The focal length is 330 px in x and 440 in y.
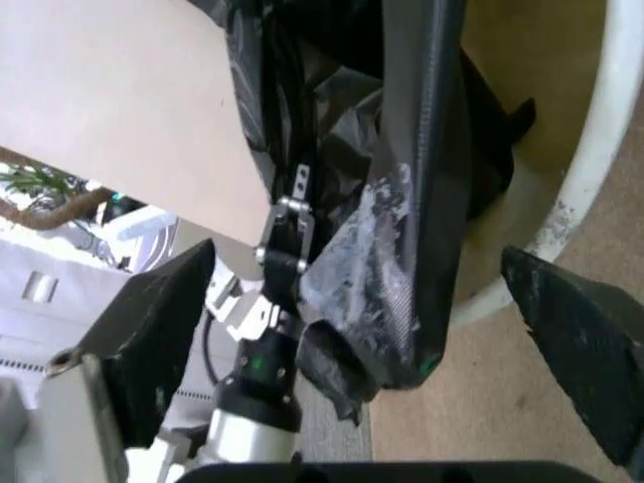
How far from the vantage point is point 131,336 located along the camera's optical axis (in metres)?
0.074

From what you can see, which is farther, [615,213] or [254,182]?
[254,182]

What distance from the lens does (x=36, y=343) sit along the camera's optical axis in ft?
3.391

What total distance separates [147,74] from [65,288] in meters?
0.912

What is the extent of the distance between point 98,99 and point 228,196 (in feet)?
0.841

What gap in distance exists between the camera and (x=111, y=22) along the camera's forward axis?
0.449 metres

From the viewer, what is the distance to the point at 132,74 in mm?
502

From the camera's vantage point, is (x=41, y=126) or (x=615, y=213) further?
(x=41, y=126)

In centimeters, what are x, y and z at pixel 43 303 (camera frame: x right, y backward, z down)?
(-90.2, -106.3, 14.8)

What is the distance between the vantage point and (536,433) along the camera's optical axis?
0.464 metres

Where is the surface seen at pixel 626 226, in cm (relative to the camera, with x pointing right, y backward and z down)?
(40.9, -42.7, -1.6)

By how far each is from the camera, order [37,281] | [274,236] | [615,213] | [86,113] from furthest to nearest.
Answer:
[37,281], [86,113], [615,213], [274,236]

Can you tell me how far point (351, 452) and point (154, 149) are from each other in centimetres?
68.6

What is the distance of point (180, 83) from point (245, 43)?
34.2 centimetres

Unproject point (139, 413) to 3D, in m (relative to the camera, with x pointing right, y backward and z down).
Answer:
(-0.041, -0.074, 0.029)

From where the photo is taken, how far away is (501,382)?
527 mm

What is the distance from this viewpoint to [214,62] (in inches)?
19.28

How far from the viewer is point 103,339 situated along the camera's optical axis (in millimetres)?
73

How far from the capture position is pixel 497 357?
1.785 feet

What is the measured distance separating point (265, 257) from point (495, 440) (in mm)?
467

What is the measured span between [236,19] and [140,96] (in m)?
0.382

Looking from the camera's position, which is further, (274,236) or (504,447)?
(504,447)

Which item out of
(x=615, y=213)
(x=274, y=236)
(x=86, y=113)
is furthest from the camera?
(x=86, y=113)
